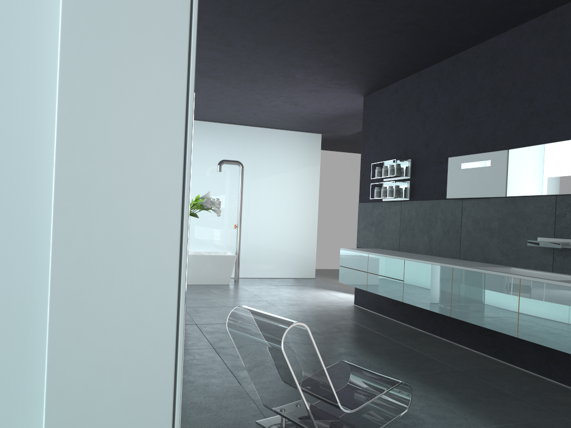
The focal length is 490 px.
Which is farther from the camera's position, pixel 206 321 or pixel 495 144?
pixel 206 321

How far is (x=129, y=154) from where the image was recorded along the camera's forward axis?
4.96 ft

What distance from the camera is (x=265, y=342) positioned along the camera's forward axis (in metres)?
3.06

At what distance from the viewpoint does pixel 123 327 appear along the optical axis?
152cm

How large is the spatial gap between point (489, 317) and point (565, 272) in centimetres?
88

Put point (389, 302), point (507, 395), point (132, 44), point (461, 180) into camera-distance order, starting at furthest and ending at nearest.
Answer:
point (389, 302)
point (461, 180)
point (507, 395)
point (132, 44)

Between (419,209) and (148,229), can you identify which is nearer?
(148,229)

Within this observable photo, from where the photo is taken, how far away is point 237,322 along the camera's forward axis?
10.9ft

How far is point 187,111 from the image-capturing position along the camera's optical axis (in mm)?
1591

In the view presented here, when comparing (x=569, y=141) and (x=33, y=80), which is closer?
(x=33, y=80)

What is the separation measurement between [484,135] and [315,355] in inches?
161

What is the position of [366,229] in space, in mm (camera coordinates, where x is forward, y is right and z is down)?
(8666, 1412, 80)

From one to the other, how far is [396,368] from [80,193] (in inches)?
172

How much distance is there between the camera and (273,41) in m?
6.38

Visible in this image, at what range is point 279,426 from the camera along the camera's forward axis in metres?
3.53

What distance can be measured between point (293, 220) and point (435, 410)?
8.88 meters

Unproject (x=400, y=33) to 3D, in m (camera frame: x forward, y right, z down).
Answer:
(5.93, 1.38, -2.29)

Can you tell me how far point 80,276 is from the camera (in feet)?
4.83

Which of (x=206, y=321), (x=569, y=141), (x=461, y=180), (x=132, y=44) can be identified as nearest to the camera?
(x=132, y=44)

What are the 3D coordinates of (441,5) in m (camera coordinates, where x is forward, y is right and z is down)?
(5.14, 1.62, -2.28)

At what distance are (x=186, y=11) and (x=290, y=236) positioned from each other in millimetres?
11154

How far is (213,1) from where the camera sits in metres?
5.27

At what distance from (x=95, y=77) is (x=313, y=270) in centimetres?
1161
